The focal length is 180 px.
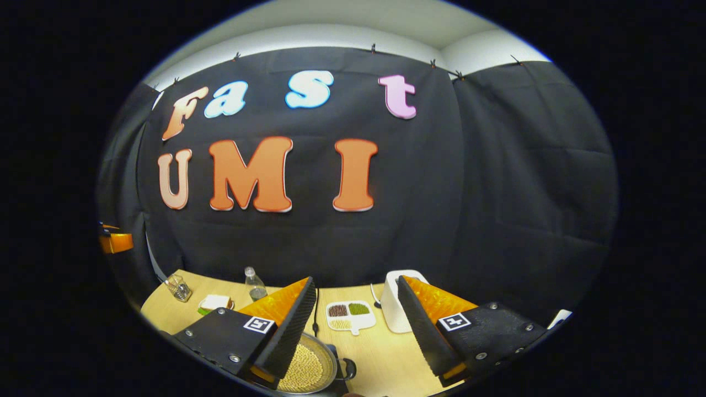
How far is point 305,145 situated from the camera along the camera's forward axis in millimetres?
585

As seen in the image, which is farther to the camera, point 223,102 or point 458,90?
point 458,90

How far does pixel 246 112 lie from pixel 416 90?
0.746m

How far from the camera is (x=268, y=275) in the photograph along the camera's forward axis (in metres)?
0.638

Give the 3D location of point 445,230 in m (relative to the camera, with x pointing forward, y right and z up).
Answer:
(0.795, 0.459, -0.160)

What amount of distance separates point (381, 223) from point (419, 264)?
0.349 metres

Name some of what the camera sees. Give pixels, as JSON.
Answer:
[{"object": "dark loop handle", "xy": [349, 368]}, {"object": "small water bottle", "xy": [255, 284]}, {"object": "glass holder", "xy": [177, 286]}, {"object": "white toaster", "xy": [392, 309]}]

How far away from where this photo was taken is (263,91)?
0.491 meters

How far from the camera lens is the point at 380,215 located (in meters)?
0.696

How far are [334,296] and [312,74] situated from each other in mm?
980

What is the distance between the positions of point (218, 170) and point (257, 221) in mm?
272

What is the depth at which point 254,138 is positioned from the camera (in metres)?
0.533

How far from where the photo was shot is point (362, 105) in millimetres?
602

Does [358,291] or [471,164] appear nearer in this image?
[358,291]

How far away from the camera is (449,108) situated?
26.64 inches

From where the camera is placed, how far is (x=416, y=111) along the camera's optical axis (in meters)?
0.652

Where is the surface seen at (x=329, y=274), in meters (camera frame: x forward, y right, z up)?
(0.702, -0.106, -0.350)
